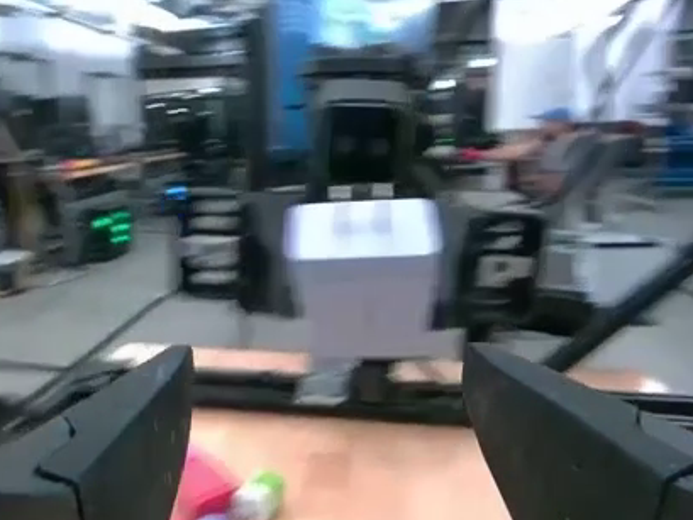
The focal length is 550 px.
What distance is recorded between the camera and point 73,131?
16.642 ft

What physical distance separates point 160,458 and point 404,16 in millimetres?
1379

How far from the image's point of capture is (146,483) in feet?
0.247

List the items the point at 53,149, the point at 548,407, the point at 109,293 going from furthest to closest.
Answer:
the point at 53,149, the point at 109,293, the point at 548,407

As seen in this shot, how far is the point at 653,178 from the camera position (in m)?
5.419

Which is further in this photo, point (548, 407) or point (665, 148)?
point (665, 148)

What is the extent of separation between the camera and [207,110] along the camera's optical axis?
18.655 feet

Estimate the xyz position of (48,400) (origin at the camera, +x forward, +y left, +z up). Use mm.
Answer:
(591, 344, -163)

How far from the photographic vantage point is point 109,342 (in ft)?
9.696

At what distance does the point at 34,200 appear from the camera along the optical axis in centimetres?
439.8

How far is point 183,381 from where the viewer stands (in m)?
0.092

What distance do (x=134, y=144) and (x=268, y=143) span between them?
5.085 metres

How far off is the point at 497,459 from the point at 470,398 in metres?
0.014

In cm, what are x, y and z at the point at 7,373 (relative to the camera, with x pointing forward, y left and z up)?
(253.2, 169.3, -56.9)

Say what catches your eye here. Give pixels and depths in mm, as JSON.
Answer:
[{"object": "pale block", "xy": [361, 270], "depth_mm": 177}]

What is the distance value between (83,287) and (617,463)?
4.381 meters

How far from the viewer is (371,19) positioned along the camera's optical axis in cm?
120.1

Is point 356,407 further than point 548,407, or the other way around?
point 356,407
